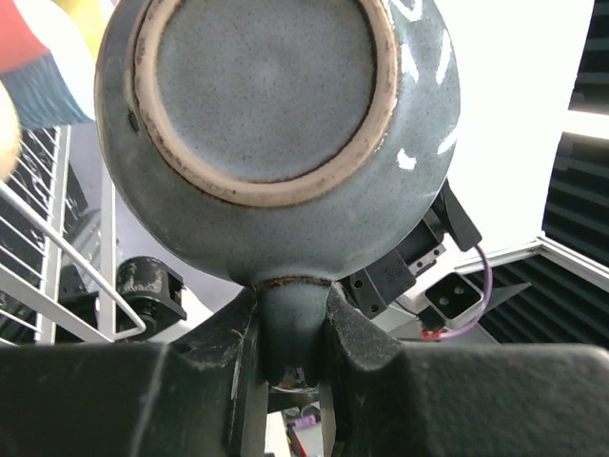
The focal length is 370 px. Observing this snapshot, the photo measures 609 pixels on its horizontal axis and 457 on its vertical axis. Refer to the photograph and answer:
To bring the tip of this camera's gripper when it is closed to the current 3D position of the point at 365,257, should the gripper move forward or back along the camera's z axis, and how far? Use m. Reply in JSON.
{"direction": "back", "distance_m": 0.055}

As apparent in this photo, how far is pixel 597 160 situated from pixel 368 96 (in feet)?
8.182

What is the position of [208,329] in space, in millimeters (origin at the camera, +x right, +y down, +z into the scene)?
(-21, 23, 86)

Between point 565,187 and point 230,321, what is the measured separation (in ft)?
8.589

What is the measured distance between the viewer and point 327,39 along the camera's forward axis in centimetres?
7.6

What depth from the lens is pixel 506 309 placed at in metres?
3.032

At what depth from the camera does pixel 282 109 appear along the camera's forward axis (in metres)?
0.078

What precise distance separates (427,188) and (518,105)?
2.587 ft

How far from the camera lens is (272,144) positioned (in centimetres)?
7.9

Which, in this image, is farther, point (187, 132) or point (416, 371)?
point (187, 132)

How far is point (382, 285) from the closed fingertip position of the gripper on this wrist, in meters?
0.198

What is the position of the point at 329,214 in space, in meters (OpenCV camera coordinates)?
(0.007, -0.004, 0.082)

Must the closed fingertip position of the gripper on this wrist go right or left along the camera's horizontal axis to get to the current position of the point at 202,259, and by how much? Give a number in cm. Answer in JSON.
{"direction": "left", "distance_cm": 2.2}

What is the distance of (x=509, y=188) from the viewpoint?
81.0 cm

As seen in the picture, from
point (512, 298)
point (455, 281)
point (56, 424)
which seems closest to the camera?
point (56, 424)

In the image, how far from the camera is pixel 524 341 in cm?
286.3

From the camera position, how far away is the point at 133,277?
0.403 meters

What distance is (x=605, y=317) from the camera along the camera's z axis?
2140 millimetres

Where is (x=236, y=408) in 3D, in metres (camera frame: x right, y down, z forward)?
(-0.009, 0.026, 0.054)

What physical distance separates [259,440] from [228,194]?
55mm

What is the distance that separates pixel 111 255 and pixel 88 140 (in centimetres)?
33.3

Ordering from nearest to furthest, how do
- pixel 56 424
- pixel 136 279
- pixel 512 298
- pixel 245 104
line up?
pixel 56 424 → pixel 245 104 → pixel 136 279 → pixel 512 298

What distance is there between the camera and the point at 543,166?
2.639ft

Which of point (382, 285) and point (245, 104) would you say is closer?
point (245, 104)

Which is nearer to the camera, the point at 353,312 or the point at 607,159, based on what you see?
the point at 353,312

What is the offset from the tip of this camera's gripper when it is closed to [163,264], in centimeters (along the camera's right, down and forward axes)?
(-15.8, 2.1, 29.4)

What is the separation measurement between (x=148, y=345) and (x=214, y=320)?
0.060 meters
